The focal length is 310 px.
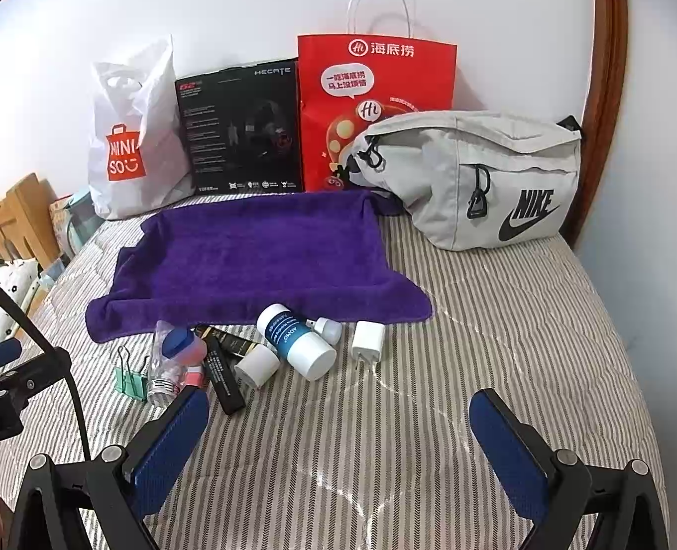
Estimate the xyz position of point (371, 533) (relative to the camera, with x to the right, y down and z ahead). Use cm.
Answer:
(2.4, 18.4, 16.0)

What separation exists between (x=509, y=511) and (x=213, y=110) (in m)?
0.63

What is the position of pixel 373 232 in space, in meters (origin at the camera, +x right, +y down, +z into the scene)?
(0.043, -0.053, 0.375)

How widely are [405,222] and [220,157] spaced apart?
33.6cm

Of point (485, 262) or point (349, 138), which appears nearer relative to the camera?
point (485, 262)

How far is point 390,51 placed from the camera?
0.34 metres

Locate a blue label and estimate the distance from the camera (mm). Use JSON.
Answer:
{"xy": [290, 336], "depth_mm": 259}

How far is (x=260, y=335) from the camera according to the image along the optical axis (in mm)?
300

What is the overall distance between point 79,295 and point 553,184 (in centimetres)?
74.2

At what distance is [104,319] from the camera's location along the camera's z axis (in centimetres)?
28.0

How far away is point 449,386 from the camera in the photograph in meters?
0.25

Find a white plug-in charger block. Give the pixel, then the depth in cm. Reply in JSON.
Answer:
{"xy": [367, 343], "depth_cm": 26.5}

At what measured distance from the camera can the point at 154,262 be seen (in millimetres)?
378

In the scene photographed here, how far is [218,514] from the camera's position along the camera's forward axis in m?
0.17

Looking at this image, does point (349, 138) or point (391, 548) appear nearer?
point (391, 548)

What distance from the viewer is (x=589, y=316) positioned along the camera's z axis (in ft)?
1.01

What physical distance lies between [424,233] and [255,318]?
9.89 inches

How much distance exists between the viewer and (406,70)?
362mm

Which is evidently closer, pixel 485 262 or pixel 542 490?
pixel 542 490
